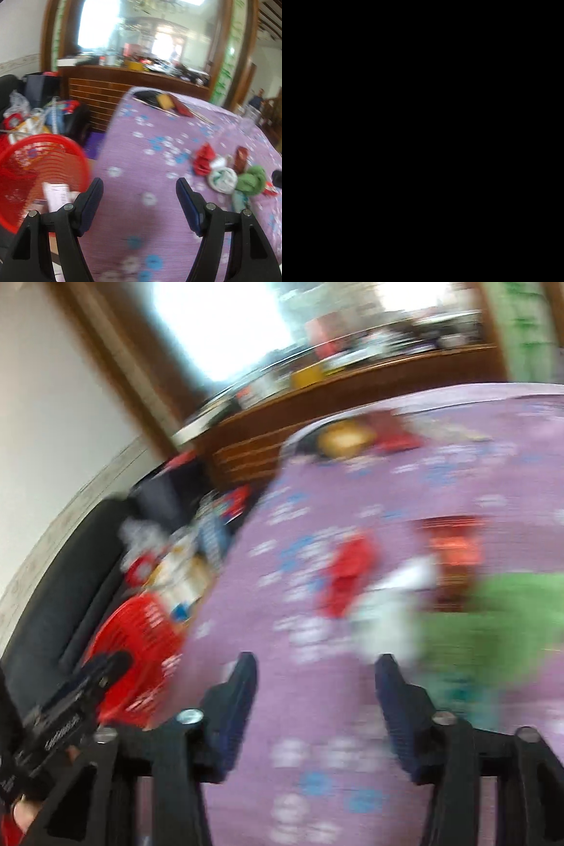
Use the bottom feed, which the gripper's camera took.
please estimate depth for point (415,826)
(Unit: millimeters) Answer in JSON.
Answer: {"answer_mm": 119}
How far away from the viewer does the white wad at (388,621) sit, in millimeters? Answer in JSON.
Answer: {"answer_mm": 188}
What is the true 3D distance from the white wad at (388,621) to point (304,354), in millimeters? Answer in JSON.
Answer: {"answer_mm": 983}
What is the distance between the camera and point (279,403), in millimeters? Answer in JSON.
Answer: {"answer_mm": 861}
